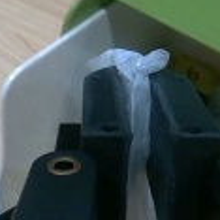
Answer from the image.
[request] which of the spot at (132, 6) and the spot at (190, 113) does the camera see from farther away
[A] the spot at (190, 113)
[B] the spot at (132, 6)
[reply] [B]
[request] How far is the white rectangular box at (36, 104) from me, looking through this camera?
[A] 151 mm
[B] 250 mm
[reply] [A]
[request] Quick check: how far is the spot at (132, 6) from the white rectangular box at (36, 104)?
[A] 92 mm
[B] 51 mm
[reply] [B]
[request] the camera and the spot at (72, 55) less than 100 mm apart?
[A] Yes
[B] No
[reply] [B]
